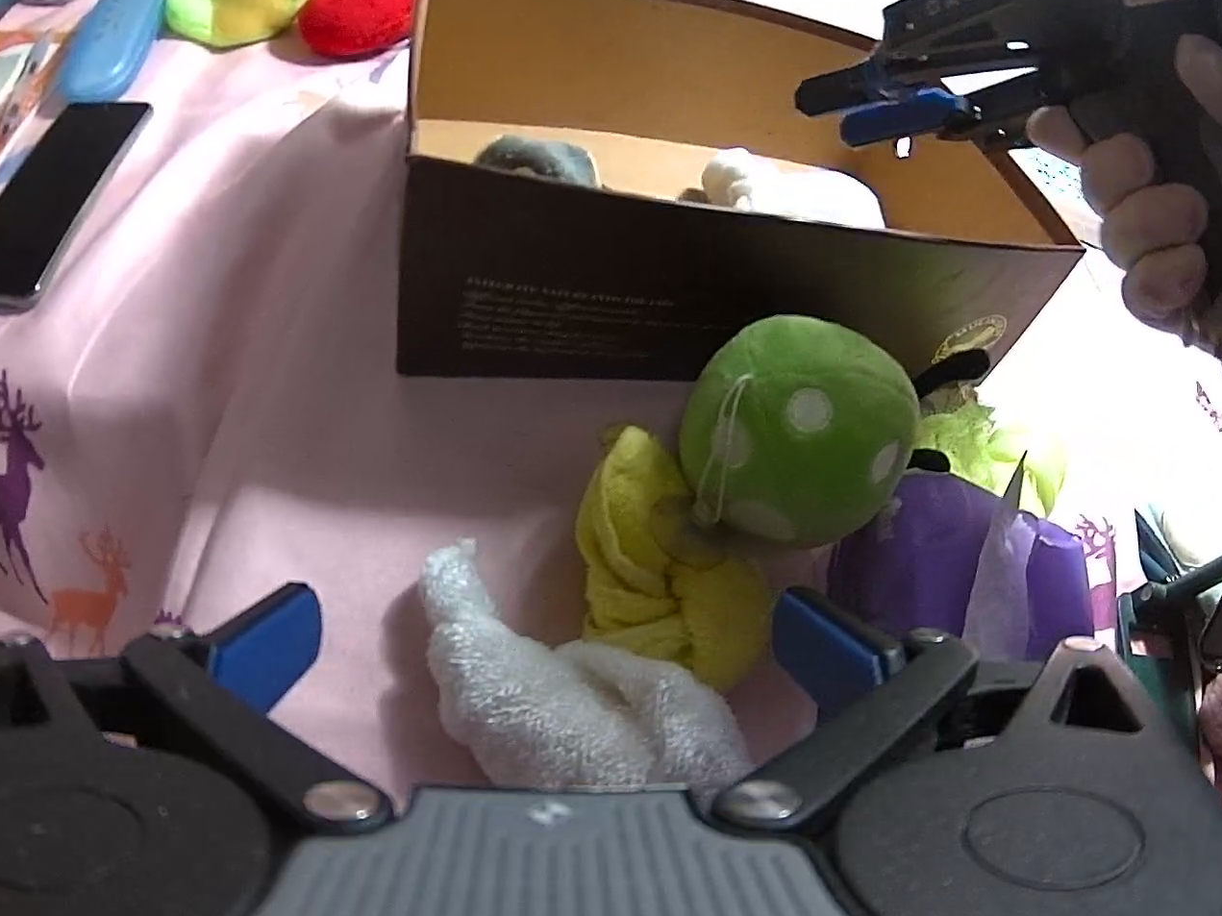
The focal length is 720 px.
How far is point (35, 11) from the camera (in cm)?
46.4
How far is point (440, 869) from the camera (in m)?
0.051
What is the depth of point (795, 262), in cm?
25.6
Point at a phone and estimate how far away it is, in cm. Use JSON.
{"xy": [16, 245], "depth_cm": 31.4}
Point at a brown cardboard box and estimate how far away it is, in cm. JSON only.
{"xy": [524, 275], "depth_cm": 25.5}
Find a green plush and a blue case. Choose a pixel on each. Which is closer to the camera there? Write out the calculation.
Green plush: at (802, 418), depth ≈ 20.1 cm
Blue case: at (108, 50), depth ≈ 38.5 cm
Compare the depths: 20.1 < 38.5
Closer: green plush
